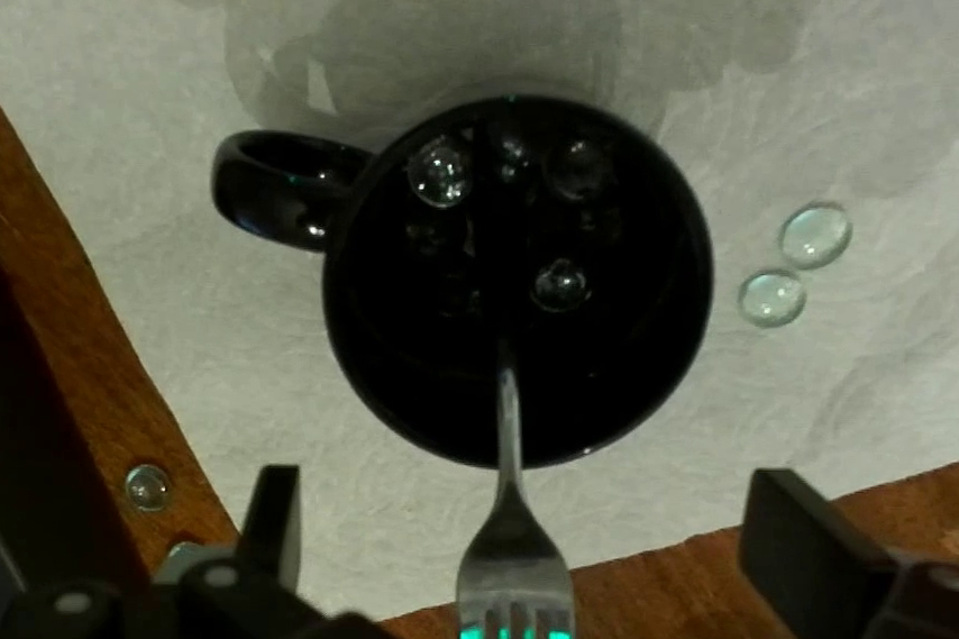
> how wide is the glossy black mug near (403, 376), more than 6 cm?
Yep.
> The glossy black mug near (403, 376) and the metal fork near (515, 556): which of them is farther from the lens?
The glossy black mug, I'd say.
